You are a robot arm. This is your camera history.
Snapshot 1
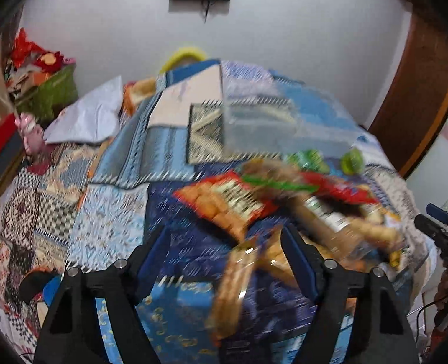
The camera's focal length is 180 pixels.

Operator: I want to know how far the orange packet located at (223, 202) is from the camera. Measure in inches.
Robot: about 7.3 inches
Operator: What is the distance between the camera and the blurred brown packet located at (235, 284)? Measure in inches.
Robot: about 5.1 inches
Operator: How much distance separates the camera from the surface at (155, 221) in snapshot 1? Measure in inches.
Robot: about 8.5 inches
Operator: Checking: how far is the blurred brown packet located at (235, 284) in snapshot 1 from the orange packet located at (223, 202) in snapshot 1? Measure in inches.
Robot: about 3.3 inches
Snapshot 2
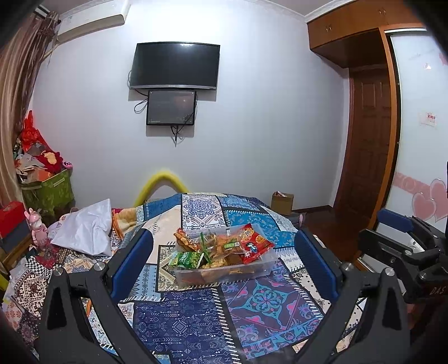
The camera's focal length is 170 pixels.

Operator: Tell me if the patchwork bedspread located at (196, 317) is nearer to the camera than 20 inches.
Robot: yes
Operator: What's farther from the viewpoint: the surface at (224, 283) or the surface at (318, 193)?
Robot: the surface at (318, 193)
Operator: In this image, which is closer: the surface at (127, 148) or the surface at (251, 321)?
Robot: the surface at (251, 321)
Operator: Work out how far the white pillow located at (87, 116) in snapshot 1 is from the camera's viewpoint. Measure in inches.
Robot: about 21.8 inches
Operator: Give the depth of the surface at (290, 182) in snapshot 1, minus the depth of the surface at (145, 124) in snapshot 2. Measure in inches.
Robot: -42.8 inches
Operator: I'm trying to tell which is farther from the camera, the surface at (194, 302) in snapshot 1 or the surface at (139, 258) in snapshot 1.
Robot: the surface at (194, 302) in snapshot 1
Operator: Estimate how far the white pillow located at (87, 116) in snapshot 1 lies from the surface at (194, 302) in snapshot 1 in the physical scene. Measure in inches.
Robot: about 30.3 inches
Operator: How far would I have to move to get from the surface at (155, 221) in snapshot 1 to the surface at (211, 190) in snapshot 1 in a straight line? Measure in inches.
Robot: about 3.5 inches
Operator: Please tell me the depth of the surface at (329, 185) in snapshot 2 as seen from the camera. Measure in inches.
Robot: about 79.5 inches
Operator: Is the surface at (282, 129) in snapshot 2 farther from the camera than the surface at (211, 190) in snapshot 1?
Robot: yes
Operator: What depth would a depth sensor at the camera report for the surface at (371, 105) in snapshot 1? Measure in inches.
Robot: about 58.1 inches
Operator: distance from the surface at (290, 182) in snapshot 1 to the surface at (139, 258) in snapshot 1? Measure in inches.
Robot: about 6.5 inches
